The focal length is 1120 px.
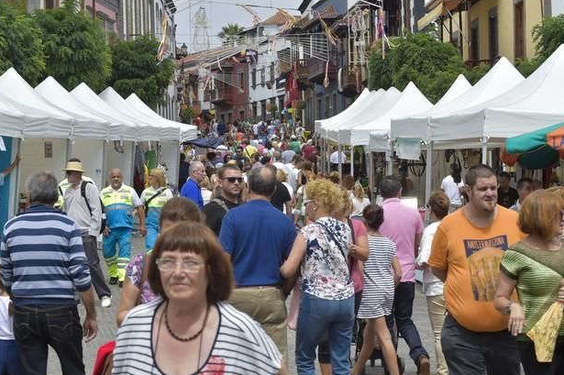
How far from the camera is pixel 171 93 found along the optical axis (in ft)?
218

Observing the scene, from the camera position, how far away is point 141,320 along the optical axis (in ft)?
11.7

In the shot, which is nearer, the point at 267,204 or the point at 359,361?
the point at 267,204

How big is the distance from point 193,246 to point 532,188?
905 cm

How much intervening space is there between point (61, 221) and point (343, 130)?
16.6m

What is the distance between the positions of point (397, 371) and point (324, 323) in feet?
4.89

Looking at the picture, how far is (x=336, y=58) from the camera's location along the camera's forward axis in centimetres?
5923

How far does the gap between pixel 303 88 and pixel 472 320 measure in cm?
6583

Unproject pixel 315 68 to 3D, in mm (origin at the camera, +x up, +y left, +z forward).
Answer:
(6687, -1903, 62741)

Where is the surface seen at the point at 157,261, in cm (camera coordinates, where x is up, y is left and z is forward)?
(-24, 40, 360)

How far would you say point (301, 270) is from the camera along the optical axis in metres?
7.19

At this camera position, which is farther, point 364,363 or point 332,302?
point 364,363

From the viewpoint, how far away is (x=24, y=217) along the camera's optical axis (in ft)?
21.7

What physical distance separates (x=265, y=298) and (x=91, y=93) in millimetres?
19875

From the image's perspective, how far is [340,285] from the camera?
23.4 ft

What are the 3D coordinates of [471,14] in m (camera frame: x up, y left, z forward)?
(5.18, -5.67, 33.40)

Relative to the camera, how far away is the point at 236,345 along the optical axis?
3.45 metres

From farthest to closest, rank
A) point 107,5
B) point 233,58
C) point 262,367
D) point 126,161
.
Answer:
point 233,58, point 107,5, point 126,161, point 262,367

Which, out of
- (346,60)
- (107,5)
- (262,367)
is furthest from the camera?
(346,60)

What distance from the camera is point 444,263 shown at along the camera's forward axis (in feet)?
20.4

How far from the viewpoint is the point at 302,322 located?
23.7ft

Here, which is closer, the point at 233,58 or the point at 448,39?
the point at 448,39

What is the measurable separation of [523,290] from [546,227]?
0.36 metres
